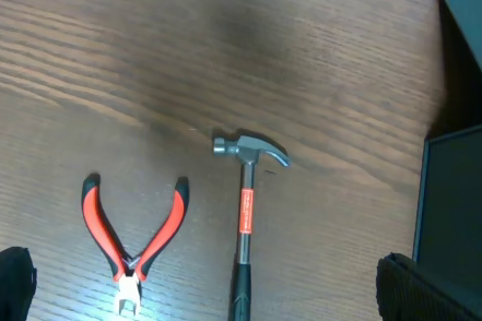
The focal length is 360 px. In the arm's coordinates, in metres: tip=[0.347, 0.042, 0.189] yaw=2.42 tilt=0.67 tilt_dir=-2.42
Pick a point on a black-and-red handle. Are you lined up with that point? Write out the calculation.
Black-and-red handle: pixel (167, 232)
Spot straight below the gripper: (181, 236)
Gap right in the picture ≈ -0.010 m
Gap up in the picture ≈ 0.004 m
Picture right, in the arm's axes = (cos(yaw), sin(yaw)) = (cos(2.42), sin(2.42)) = (-0.751, 0.661)
Picture up, in the arm's axes = (-sin(yaw), cos(yaw)) = (-0.661, -0.751)
Move = gap right * picture right + gap up * picture up = -0.010 * (-0.751, 0.661) + 0.004 * (-0.661, -0.751) = (0.005, -0.010) m
Target = tip + move = (0.347, 0.042) + (0.005, -0.010) = (0.352, 0.032) m
Distance to move = sqrt(0.005^2 + (-0.010)^2) = 0.011 m
Lined up (within 0.02 m)? 0.011 < 0.02, so yes
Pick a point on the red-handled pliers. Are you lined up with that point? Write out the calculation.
Red-handled pliers: pixel (129, 268)
Spot straight below the gripper: (181, 236)
Gap right in the picture ≈ -0.039 m
Gap up in the picture ≈ -0.024 m
Picture right, in the arm's axes = (cos(yaw), sin(yaw)) = (cos(2.42), sin(2.42)) = (-0.751, 0.661)
Picture up, in the arm's axes = (-sin(yaw), cos(yaw)) = (-0.661, -0.751)
Move = gap right * picture right + gap up * picture up = -0.039 * (-0.751, 0.661) + (-0.024) * (-0.661, -0.751) = (0.045, -0.008) m
Target = tip + move = (0.347, 0.042) + (0.045, -0.008) = (0.392, 0.034) m
Distance to move = sqrt(0.045^2 + (-0.008)^2) = 0.046 m
Lined up (within 0.02 m)? 0.046 >= 0.02, so no
